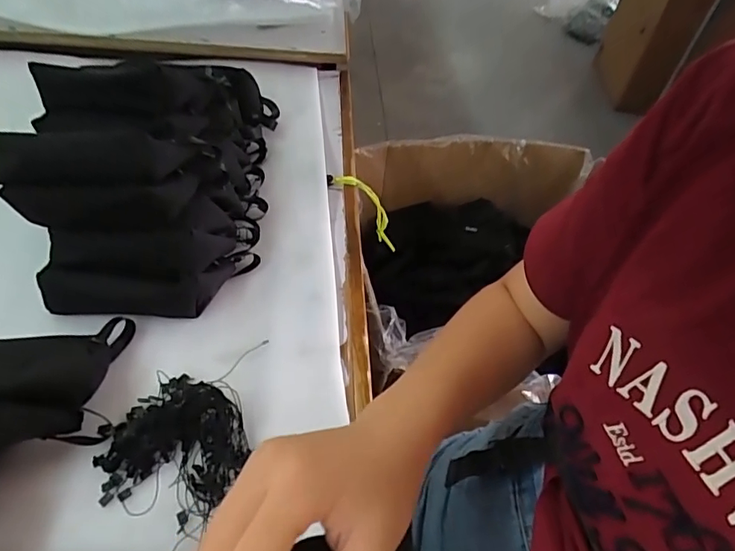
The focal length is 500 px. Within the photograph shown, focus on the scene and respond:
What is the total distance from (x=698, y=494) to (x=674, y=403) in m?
0.04

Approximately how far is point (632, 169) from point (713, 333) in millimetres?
97

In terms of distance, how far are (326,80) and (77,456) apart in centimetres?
66.6

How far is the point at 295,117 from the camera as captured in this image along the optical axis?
2.649ft

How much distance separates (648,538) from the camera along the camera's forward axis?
0.24m

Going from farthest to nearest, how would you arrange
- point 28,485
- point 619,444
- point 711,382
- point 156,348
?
point 156,348 → point 28,485 → point 619,444 → point 711,382

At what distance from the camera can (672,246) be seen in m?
0.25

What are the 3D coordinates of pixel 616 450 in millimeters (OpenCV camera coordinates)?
(130, 92, 260)

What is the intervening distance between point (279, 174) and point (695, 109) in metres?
0.51

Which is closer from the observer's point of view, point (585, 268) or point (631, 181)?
point (631, 181)

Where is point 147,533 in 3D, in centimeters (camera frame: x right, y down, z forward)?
(-17.4, 20.4, 39.2)

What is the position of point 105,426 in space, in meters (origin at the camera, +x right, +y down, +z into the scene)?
(-0.232, 0.133, 0.438)

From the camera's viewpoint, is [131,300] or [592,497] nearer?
[592,497]

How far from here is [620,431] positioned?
26.0 centimetres

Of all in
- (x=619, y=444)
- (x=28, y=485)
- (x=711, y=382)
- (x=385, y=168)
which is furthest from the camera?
(x=385, y=168)

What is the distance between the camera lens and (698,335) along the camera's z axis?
23.4 cm

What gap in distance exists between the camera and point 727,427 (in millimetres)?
227

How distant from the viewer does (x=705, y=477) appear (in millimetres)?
228

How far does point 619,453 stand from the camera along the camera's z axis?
0.26 metres

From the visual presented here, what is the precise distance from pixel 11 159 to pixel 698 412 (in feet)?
1.88

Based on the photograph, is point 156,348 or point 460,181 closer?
point 156,348

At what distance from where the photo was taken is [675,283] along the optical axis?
24.5 cm

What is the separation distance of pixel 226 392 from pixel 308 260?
19.2 cm
